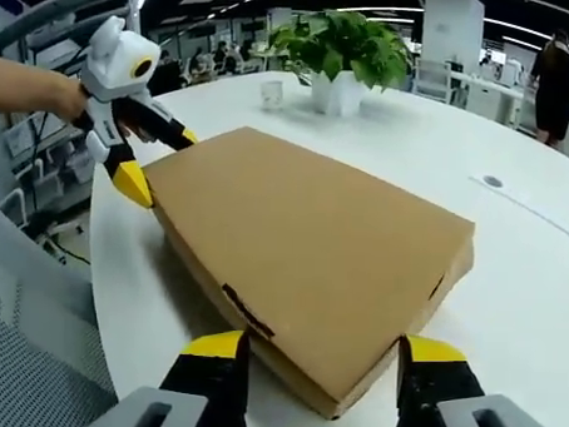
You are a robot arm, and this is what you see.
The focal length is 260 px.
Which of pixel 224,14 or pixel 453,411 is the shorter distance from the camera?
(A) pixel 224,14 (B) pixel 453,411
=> B
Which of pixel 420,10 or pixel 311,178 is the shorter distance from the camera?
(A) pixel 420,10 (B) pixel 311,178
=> B
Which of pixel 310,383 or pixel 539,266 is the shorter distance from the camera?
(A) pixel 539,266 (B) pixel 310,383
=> B
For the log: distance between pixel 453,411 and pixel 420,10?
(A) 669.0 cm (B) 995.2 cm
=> A
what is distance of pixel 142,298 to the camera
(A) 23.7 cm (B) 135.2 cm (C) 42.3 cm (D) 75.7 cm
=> A
